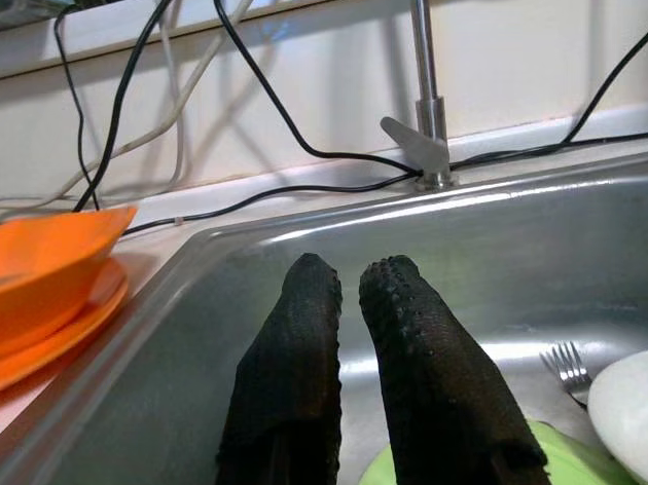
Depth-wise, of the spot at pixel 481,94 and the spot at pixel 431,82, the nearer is the spot at pixel 431,82.
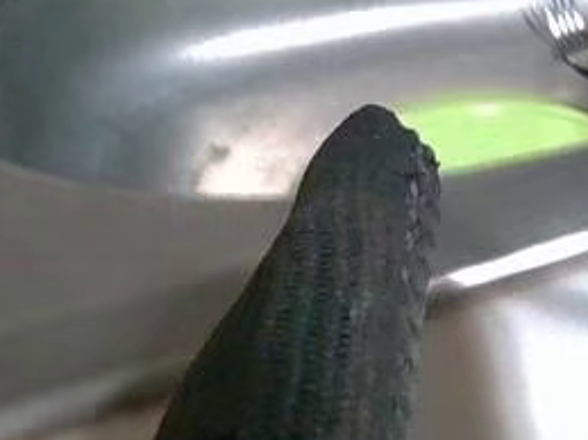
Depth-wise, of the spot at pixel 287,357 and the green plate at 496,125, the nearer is the spot at pixel 287,357.
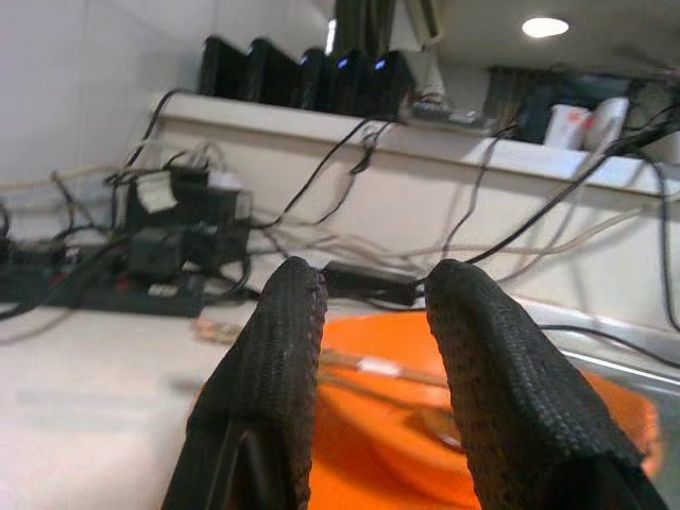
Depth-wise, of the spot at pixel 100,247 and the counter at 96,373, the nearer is the counter at 96,373.
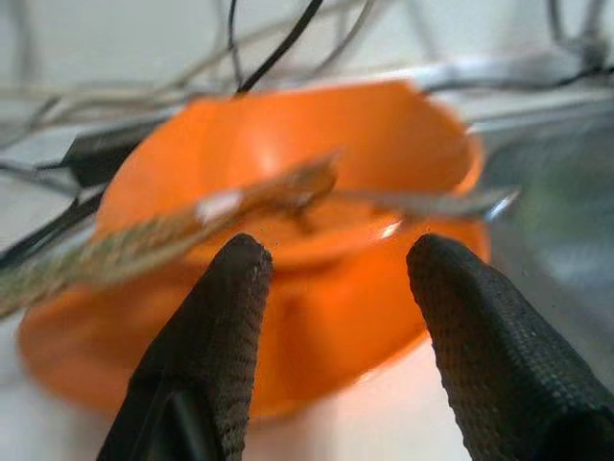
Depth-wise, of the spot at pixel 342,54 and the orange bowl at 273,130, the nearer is the orange bowl at 273,130.
